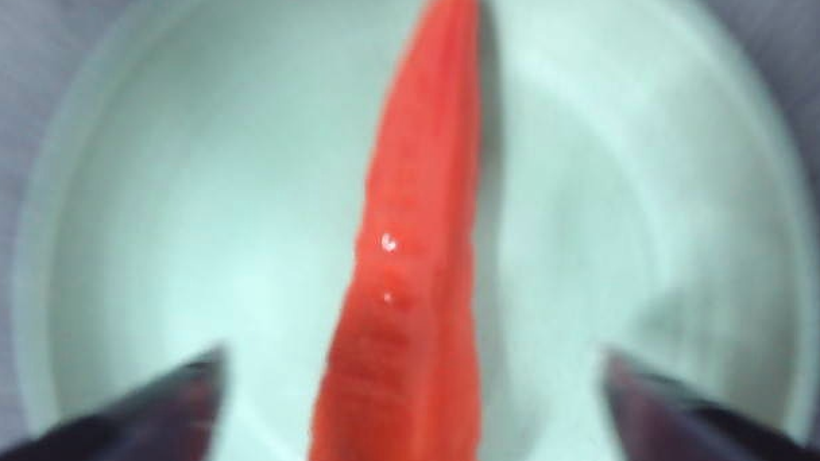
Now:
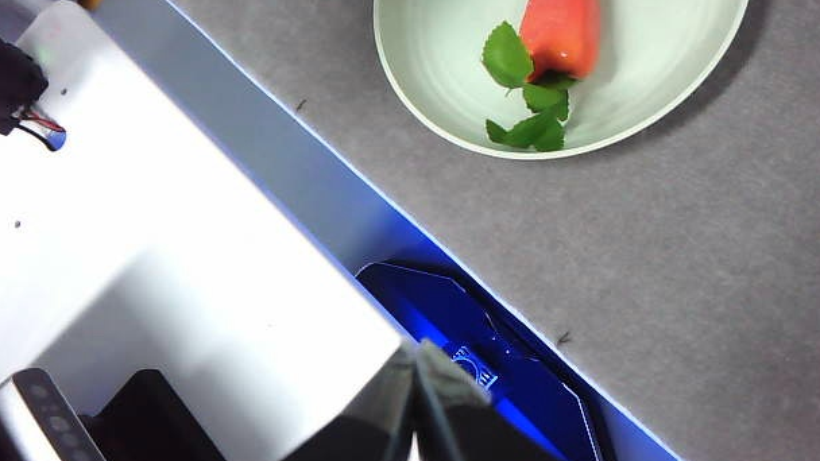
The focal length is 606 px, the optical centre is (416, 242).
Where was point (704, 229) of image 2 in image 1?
out of view
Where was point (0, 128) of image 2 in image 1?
out of view
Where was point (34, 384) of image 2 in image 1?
out of view
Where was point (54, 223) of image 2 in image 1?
out of view
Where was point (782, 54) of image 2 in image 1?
out of view
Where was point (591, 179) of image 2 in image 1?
out of view
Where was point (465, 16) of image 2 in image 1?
[240, 307]
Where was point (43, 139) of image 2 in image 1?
out of view
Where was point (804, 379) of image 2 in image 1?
out of view
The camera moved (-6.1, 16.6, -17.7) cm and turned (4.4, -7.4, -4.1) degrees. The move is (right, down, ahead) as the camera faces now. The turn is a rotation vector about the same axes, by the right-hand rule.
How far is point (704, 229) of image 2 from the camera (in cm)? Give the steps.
Match in image 1: out of view, so can't triangulate
Estimated depth ≈ 30.4 cm
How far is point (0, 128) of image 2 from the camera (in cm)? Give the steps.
Match in image 1: out of view, so can't triangulate
Estimated depth ≈ 45.6 cm
